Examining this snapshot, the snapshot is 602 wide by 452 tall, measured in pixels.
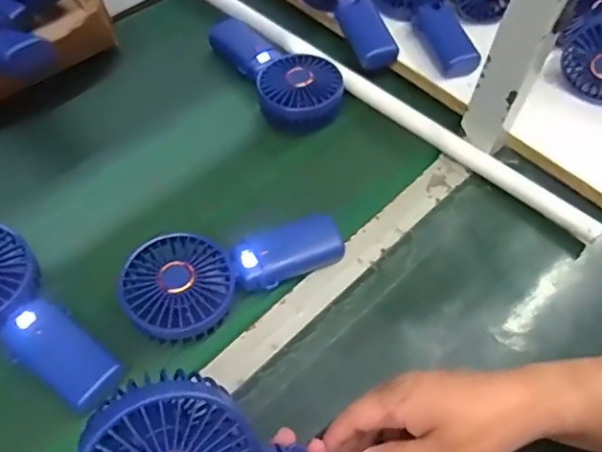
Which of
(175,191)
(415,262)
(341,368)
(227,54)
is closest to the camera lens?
(341,368)

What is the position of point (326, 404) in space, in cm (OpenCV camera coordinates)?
(1.9, 13.4, 41.5)

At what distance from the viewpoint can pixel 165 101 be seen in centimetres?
71.1

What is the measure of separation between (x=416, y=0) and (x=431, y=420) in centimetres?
46.4

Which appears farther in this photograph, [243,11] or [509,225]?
[243,11]

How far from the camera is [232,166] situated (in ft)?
1.810

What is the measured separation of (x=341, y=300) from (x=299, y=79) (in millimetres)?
236

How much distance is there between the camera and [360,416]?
0.351 metres

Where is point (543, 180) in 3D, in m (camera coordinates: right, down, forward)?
(0.244, -0.045, 0.550)

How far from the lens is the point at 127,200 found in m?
0.548

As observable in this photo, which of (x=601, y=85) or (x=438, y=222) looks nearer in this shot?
(x=438, y=222)

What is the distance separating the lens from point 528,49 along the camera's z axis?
0.441 m

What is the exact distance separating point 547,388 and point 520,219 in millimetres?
217

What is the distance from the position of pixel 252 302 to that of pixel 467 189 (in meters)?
0.232

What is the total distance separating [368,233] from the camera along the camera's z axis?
0.512 m

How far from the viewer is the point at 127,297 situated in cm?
42.7

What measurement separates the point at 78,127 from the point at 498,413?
1.842 ft

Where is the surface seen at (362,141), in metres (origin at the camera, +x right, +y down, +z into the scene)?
(0.063, -0.085, 0.562)

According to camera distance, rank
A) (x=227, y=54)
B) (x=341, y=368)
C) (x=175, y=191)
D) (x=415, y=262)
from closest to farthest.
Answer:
(x=341, y=368), (x=415, y=262), (x=175, y=191), (x=227, y=54)

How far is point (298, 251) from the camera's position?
464mm

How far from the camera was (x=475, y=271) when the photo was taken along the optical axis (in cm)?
47.6

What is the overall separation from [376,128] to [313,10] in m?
0.184

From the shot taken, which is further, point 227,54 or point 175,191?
point 227,54
